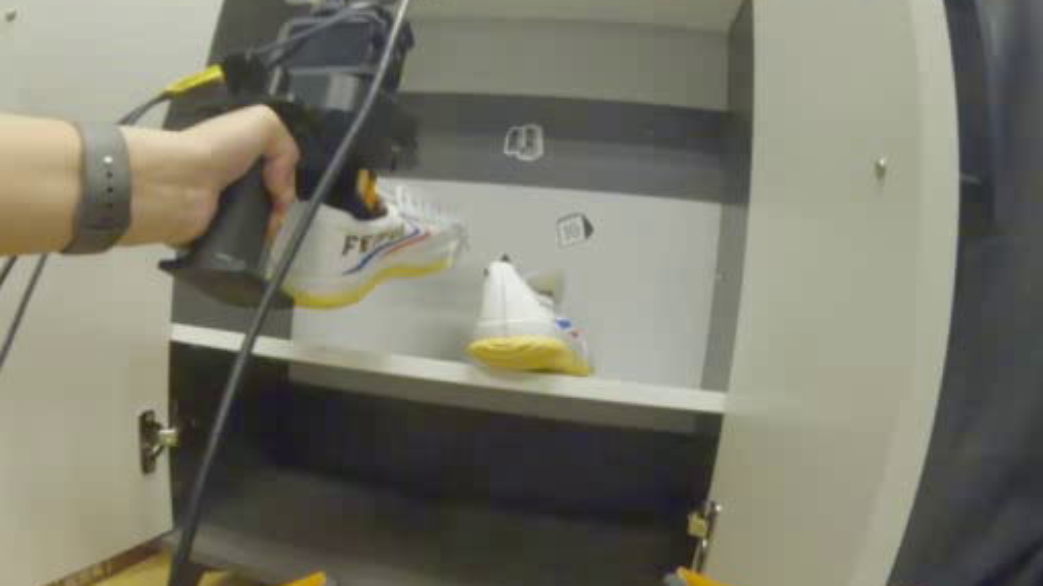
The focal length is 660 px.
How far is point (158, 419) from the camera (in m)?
0.51
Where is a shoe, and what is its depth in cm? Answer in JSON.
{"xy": [531, 341], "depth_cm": 45.5}
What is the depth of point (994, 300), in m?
0.82
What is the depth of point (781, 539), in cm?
27.6
